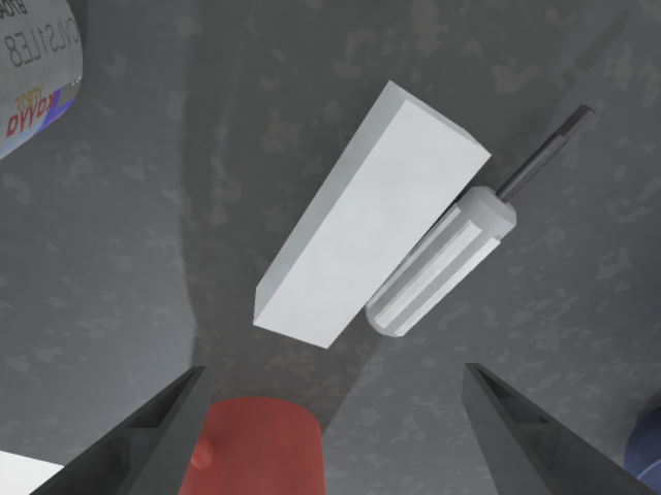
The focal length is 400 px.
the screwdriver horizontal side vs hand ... right
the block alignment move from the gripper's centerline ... right 9 millimetres, up 37 millimetres
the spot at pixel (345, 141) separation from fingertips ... 73 millimetres
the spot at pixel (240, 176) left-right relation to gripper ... left
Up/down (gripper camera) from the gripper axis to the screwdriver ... up
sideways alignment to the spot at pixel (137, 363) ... left 87 millimetres
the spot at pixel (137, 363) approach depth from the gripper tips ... 65 millimetres
